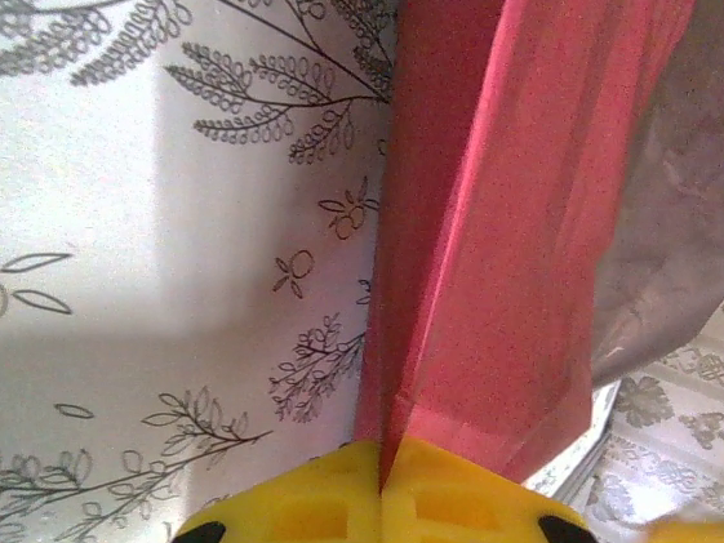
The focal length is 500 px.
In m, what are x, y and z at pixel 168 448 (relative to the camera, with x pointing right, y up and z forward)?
(-0.032, -0.030, 0.084)

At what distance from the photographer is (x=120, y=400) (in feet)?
0.243

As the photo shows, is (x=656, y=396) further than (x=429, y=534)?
Yes

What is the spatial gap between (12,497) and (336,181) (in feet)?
0.227

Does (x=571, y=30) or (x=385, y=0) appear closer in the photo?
(x=385, y=0)

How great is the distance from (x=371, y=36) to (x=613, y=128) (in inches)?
5.11

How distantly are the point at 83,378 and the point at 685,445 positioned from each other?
0.695 meters

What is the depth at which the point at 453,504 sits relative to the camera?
2.78 inches

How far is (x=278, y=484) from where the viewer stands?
7.4 cm

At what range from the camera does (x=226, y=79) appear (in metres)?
0.072

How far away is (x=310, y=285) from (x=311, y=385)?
2.4cm

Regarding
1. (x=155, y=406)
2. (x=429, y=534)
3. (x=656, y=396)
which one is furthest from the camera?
(x=656, y=396)

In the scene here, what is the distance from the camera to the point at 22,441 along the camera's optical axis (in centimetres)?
6.5

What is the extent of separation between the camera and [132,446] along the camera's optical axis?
7.8cm

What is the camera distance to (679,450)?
58.8 centimetres

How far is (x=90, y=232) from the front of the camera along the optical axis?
6.4 centimetres

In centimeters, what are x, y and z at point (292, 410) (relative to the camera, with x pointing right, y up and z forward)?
(-1.5, -3.0, 10.7)

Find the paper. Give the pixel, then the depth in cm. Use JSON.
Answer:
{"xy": [509, 227], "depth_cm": 15.0}
